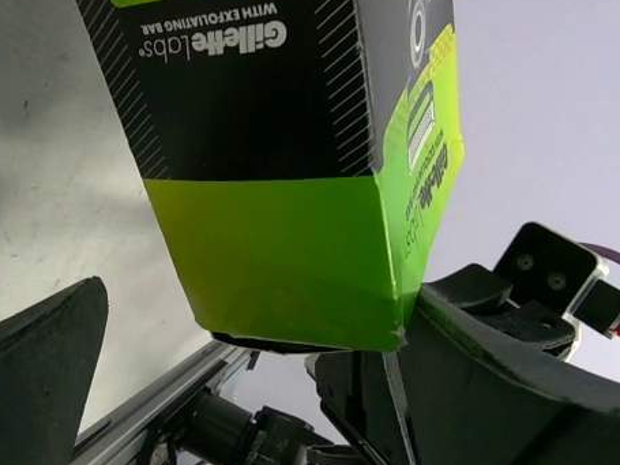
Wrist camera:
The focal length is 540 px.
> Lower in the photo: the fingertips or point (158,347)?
point (158,347)
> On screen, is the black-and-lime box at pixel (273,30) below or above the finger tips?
above
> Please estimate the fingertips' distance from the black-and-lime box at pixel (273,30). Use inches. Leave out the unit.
3.0
